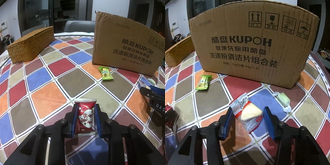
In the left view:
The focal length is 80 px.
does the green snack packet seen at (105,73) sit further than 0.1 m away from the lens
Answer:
yes
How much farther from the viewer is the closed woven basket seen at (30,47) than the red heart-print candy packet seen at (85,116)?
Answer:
approx. 0.121 m
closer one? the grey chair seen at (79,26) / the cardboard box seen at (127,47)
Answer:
the cardboard box
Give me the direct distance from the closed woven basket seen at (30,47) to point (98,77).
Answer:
approx. 0.264 m
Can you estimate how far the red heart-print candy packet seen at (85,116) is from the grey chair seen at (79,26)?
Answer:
approx. 0.680 m
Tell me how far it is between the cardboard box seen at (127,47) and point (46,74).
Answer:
approx. 0.222 m
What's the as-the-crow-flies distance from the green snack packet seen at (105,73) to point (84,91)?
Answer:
approx. 0.068 m
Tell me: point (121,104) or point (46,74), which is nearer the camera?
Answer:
point (121,104)
